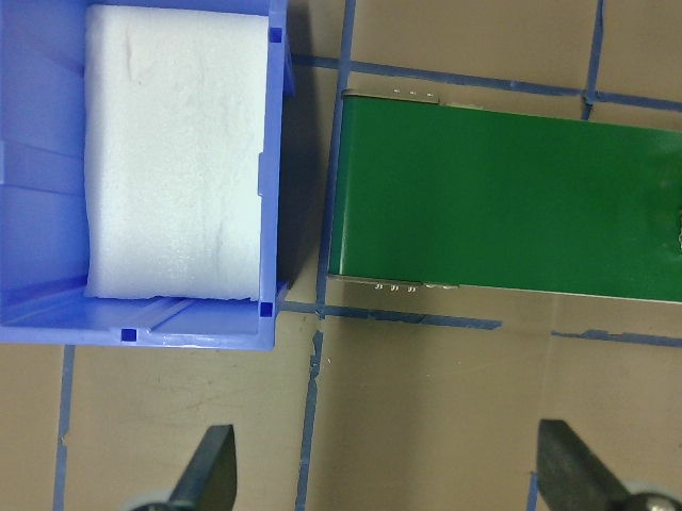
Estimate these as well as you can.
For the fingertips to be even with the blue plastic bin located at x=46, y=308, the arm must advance 0.232 metres.
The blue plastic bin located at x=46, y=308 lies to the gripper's left.
